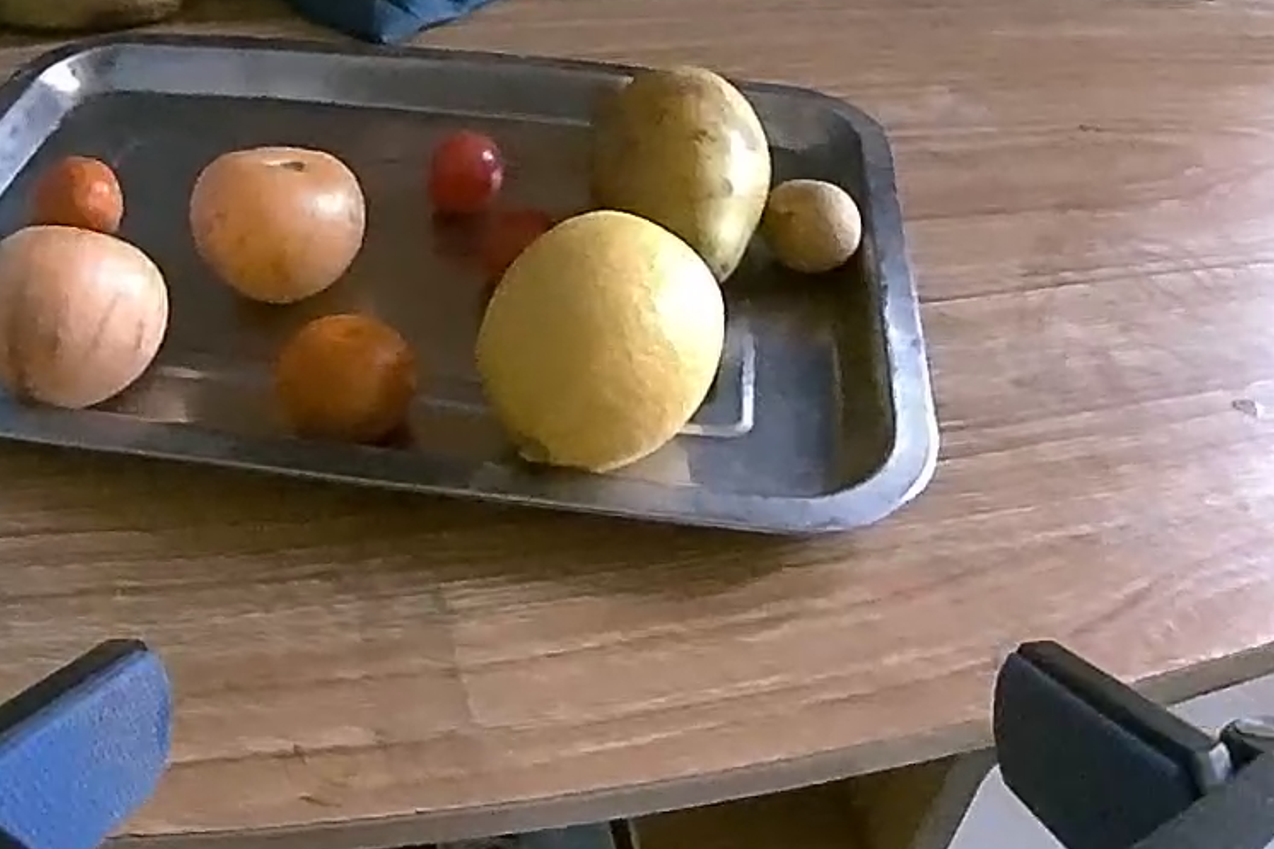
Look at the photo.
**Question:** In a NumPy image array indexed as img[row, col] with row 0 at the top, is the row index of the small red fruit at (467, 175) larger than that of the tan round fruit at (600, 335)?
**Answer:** no

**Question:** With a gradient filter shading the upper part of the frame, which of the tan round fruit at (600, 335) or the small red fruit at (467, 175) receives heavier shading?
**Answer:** the small red fruit

